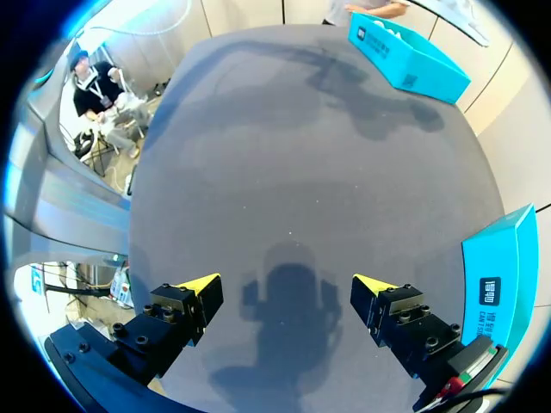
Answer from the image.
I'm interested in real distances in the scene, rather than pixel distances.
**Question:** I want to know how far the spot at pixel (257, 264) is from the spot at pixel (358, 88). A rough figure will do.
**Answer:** Around 43 centimeters.

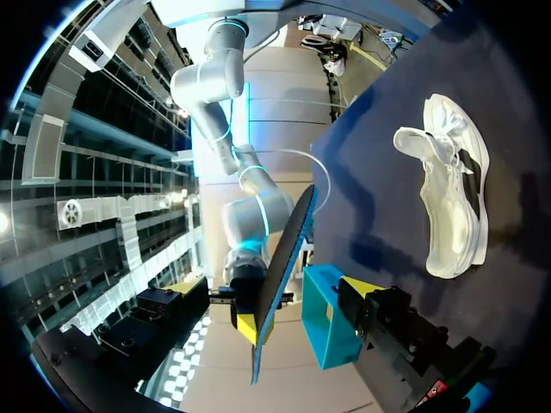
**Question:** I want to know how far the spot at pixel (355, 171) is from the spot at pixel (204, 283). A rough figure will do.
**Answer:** Around 60 centimeters.

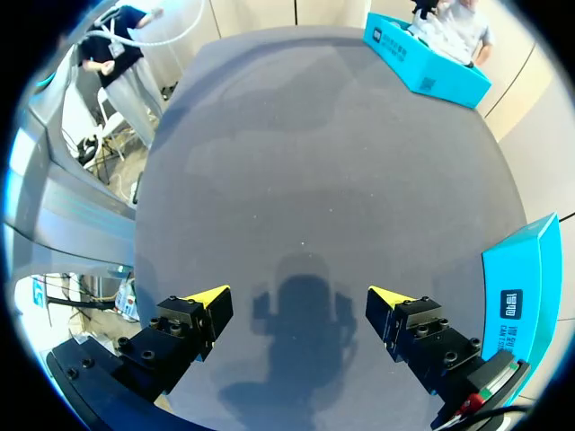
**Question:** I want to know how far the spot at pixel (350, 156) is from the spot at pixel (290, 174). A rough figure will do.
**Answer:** Around 10 centimeters.

